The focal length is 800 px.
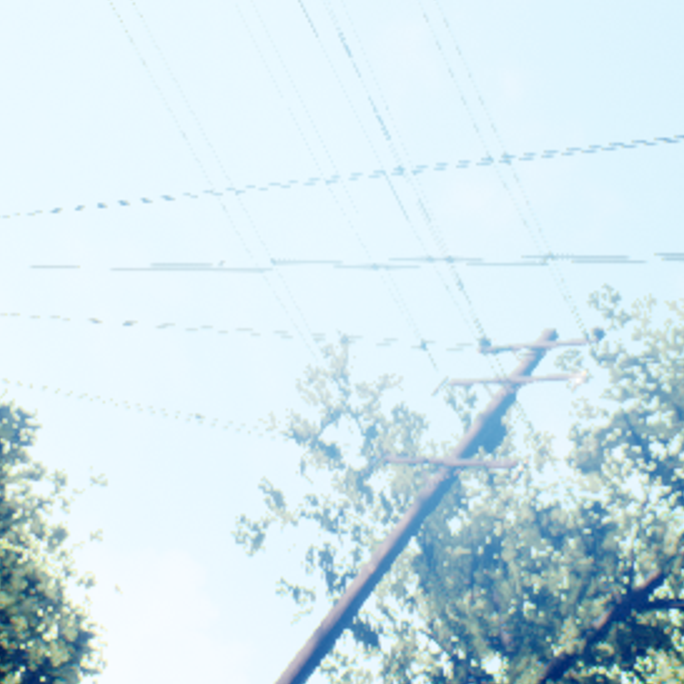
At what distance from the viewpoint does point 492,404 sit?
1116cm

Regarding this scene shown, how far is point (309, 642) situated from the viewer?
8.88 metres

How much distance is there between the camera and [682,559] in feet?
57.5

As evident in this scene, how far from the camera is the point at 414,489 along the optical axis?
1048 inches

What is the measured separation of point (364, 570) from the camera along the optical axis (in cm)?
944
